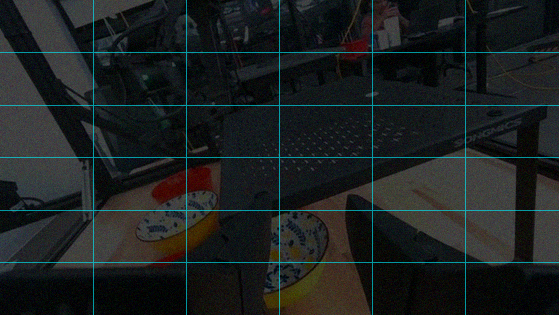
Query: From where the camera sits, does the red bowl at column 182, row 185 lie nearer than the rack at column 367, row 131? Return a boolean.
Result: False
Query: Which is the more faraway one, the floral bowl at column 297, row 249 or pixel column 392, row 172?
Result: The floral bowl at column 297, row 249
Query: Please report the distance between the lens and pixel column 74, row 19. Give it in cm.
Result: 296.7 centimetres
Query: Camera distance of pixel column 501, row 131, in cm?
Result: 19.1 centimetres
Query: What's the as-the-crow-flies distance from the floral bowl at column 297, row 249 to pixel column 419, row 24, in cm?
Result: 250.0 centimetres
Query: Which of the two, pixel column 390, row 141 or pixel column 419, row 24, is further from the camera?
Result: Pixel column 419, row 24
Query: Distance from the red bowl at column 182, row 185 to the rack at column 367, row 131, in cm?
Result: 42.8 centimetres
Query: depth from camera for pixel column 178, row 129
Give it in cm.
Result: 54.5 centimetres
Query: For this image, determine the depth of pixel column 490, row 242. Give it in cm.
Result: 28.2 centimetres
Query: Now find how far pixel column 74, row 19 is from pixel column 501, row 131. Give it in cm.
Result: 390.4 centimetres
